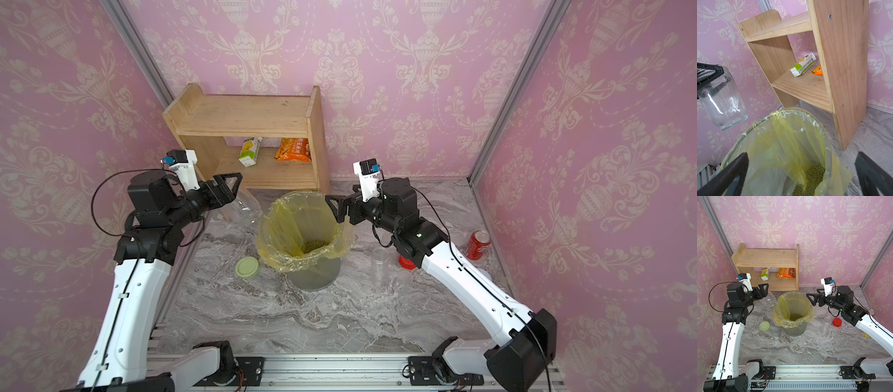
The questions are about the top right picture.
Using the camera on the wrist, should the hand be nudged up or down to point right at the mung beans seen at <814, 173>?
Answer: Head down to aim at the mung beans seen at <814, 173>.
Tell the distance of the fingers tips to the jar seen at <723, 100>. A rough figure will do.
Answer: About 245 mm from the jar seen at <723, 100>.
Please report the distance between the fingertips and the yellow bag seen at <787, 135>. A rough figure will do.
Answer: Close to 236 mm.
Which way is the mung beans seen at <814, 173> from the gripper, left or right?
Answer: Looks like right.
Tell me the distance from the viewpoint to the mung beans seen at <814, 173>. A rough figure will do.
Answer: 386 mm, roughly.
